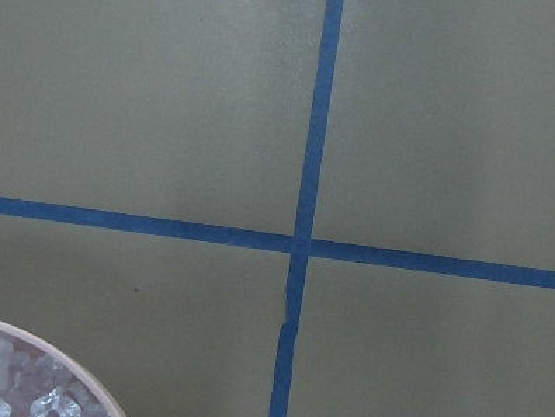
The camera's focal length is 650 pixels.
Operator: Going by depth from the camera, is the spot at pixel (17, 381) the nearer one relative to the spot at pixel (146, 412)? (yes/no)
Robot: Yes.
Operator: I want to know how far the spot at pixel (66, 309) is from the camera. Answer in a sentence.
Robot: Looking through the camera, the spot at pixel (66, 309) is about 14.4 in away.
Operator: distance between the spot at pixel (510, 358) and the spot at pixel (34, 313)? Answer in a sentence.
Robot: The 3D distance between the spot at pixel (510, 358) and the spot at pixel (34, 313) comes to 10.6 in.
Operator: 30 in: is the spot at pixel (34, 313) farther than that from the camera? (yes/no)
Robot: No.
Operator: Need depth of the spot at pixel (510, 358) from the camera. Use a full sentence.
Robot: The camera's distance to the spot at pixel (510, 358) comes out to 14.3 in.
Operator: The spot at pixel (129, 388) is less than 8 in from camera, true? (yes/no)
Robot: No.
